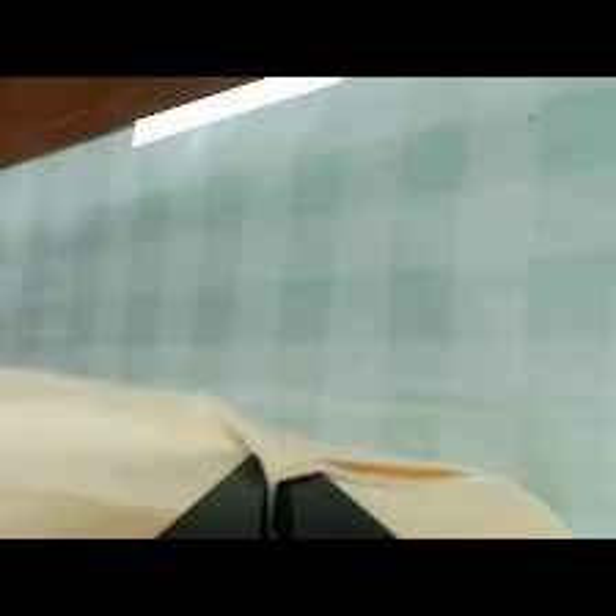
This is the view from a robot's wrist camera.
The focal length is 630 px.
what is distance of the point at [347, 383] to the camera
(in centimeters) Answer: Its depth is about 38.3 cm.
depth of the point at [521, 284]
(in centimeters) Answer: The point at [521, 284] sits about 32.9 cm away.
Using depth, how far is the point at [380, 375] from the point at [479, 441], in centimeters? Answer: Close to 6.8 cm.
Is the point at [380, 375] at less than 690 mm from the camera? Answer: yes
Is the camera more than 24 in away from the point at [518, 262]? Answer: no
